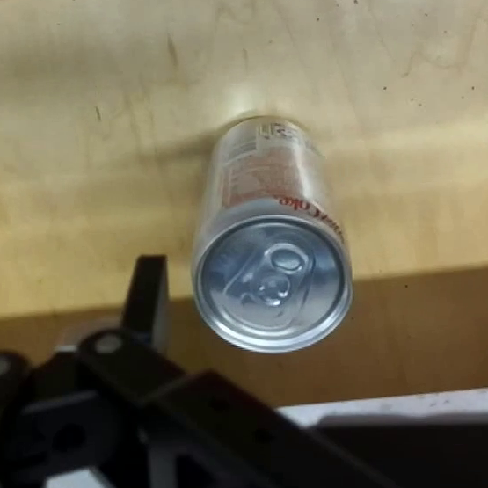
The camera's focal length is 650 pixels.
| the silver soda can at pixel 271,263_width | 5 centimetres |
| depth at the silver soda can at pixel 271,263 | 21 centimetres |
